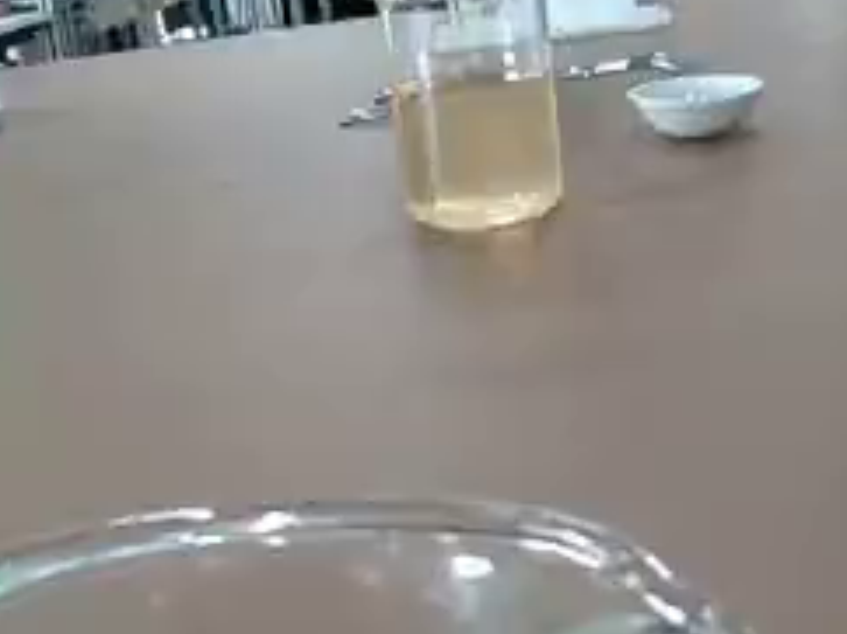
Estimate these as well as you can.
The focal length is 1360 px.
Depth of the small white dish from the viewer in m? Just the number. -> 0.668
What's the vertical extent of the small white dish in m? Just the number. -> 0.024
